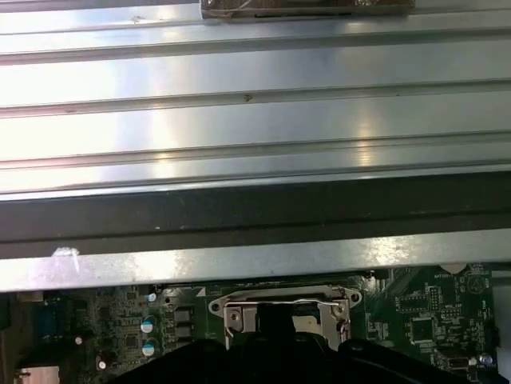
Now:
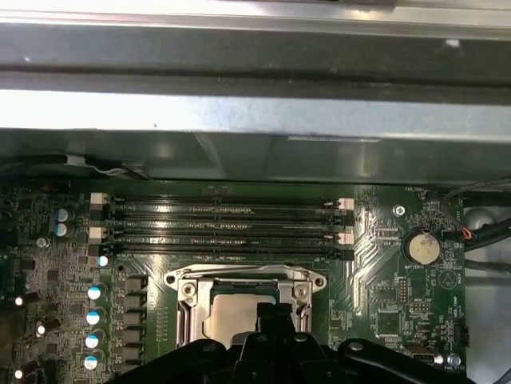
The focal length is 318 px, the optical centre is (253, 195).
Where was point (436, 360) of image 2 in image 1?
[470, 362]
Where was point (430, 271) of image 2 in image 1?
[459, 278]
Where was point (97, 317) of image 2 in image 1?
[151, 348]
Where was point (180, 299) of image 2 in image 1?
[227, 326]
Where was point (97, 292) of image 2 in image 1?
[149, 326]
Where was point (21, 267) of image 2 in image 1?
[74, 307]
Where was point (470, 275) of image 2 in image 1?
[499, 276]
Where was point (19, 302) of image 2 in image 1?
[79, 342]
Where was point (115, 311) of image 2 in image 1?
[166, 340]
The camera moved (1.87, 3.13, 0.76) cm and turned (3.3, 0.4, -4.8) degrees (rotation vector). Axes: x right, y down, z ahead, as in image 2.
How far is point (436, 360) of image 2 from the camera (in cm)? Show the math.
Match in image 1: (470, 362)
Lens distortion: small
With the camera's turn undone = (470, 362) rotated by (-3.3, -0.4, 4.8) degrees = (458, 404)
Shift in y = 404 − 360 = 44 px
Pixels from centre = 404 − 195 = 209 px
Depth = (focal length × move down − pixels from centre × move ahead) ÷ shift = (318 × 3.13 − 209 × 0.76) ÷ 44 = (995.34 − 158.84) ÷ 44 = 836.5 ÷ 44 = 19.0 cm
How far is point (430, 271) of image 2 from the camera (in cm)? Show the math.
Match in image 1: (459, 278)
Lens distortion: small
With the camera's turn undone = (459, 278) rotated by (-3.3, -0.4, 4.8) degrees = (451, 315)
Shift in y = 315 − 271 = 44 px
Pixels from centre = 315 − 195 = 120 px
Depth = (focal length × move down − pixels from centre × move ahead) ÷ shift = (318 × 3.13 − 120 × 0.76) ÷ 44 = (995.34 − 91.2) ÷ 44 = 904.14 ÷ 44 = 20.5 cm
